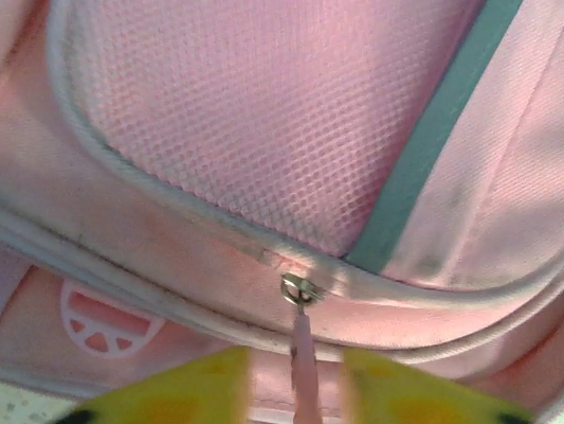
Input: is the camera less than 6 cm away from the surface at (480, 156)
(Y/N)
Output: N
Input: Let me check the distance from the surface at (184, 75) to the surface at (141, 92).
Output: 1.1 cm
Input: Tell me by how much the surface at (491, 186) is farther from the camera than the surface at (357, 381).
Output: 3.6 cm
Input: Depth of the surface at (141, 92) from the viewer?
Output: 9.4 cm
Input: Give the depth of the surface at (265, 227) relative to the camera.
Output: 9.7 cm
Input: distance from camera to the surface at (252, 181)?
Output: 9.7 cm
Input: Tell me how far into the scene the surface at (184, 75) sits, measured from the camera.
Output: 9.6 cm
